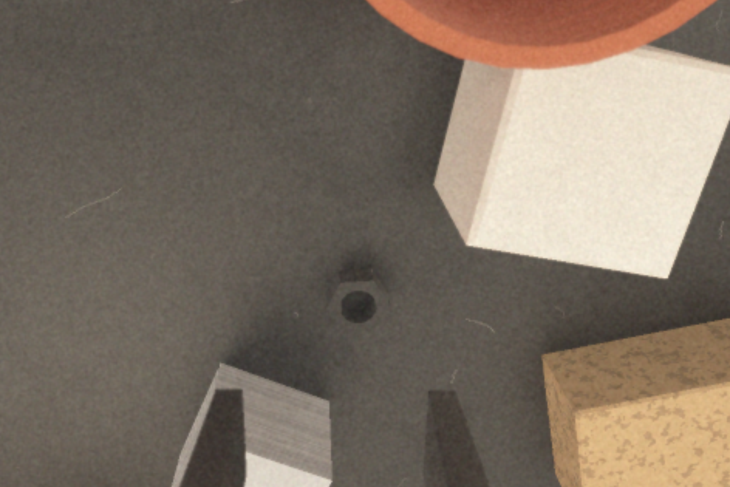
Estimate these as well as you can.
The lateral shift required before the jaws line up with the box at x=698, y=416 is 3.9 inches to the right.
The lateral shift required before the jaws line up with the block at x=274, y=441 is 0.7 inches to the left.
The distance separating the cube at x=585, y=156 from the fingertips is 3.0 inches.
Aligning the TCP with the spot at x=651, y=306 requires a shift to the right.
Measured from the fingertips in the gripper frame, the spot at x=170, y=50 lies 1.7 inches to the left, 2.5 inches up and 2.9 inches forward.
Compared with the jaws, the spot at x=248, y=415 is off to the left.
For the fingertips to be even with the block at x=274, y=441, the arm must advance 1.8 inches.
